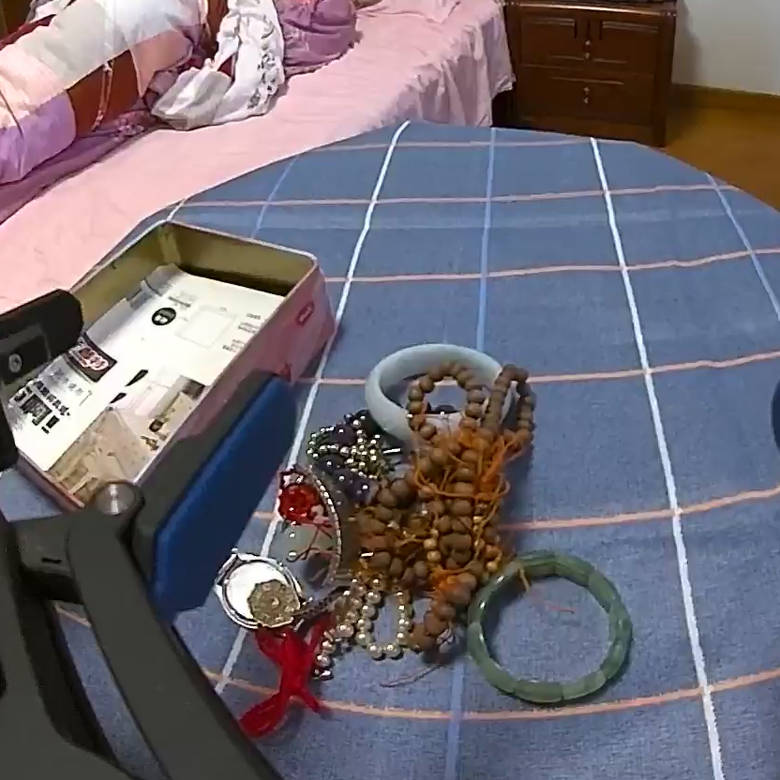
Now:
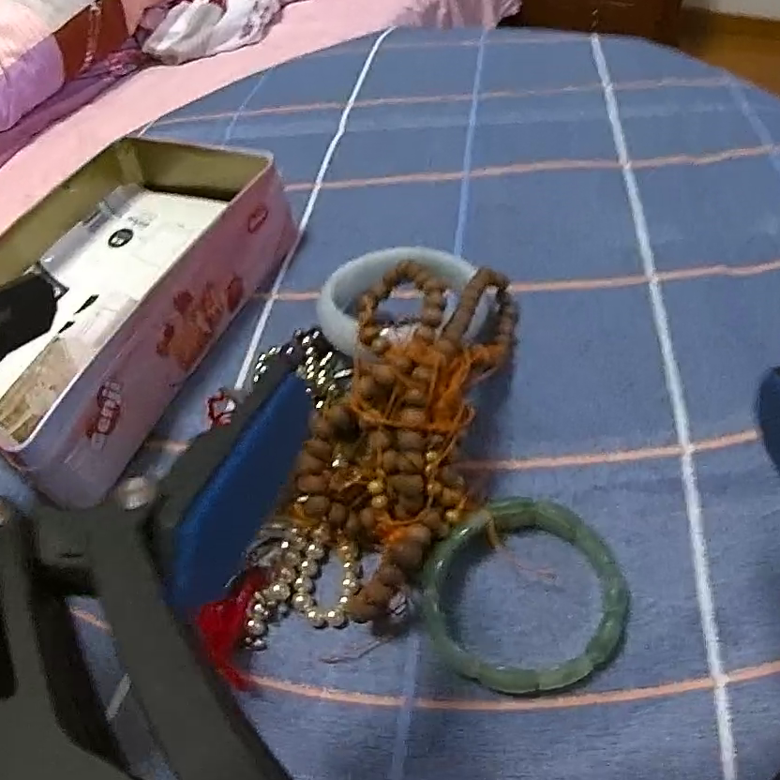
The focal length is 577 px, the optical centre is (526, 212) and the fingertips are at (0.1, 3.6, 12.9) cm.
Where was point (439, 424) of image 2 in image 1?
[484, 495]
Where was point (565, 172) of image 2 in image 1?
[572, 275]
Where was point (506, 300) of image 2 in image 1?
[525, 391]
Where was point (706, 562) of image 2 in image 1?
[693, 600]
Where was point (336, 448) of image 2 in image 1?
[395, 513]
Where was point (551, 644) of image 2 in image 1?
[570, 666]
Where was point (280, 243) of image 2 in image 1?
[322, 333]
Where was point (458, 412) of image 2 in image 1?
[498, 485]
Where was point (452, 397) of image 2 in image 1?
[493, 474]
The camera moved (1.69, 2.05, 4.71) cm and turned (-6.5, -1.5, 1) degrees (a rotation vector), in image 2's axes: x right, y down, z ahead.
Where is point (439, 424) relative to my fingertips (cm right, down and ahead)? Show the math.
In image 1: (484, 495)
Lens distortion: noticeable, but triangulation still works here
With the camera's turn undone = (484, 495) rotated by (6.5, 1.5, -1) degrees = (505, 418)
Disparity in x = 505 − 439 = 66 px
Pixels from centre = 505 − 526 = -21 px
Depth = (focal length × move right − pixels from centre × move ahead) / disparity = (577 × 1.69 − (-21) × 4.71) / 66 = (975.13 − (-98.91)) / 66 = 1074.04 / 66 = 16.3 cm
Right of the camera ≈ -2.6 cm
Down from the camera ≈ 6.3 cm
Offset = (right, down, depth) − fingertips = (-2.6, 6.3, 16.3) − (0.1, 3.6, 12.9) = (-2.7, 2.7, 3.4) cm
Between the fingers? no
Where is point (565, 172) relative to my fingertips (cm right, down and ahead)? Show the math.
In image 1: (572, 275)
Lens distortion: small
With the camera's turn undone = (572, 275) rotated by (6.5, 1.5, -1) degrees = (587, 208)
Disparity in y = 208 − 172 = 36 px
Pixels from centre = 208 − 212 = -4 px
Depth = (focal length × move down − pixels from centre × move ahead) / disparity = (577 × 2.05 − (-4) × 4.71) / 36 = (1182.85 − (-18.84)) / 36 = 1201.69 / 36 = 33.4 cm
Right of the camera = (x − centre x) × depth / focal length = (565 − 526) × 33.4 / 577 = 2.3 cm
Down from the camera = (y − centre y) × depth / focal length = (172 − 212) × 33.4 / 577 = -2.3 cm
Offset = (right, down, depth) − fingertips = (2.3, -2.3, 33.4) − (0.1, 3.6, 12.9) = (2.2, -5.9, 20.5) cm
Between the fingers? no
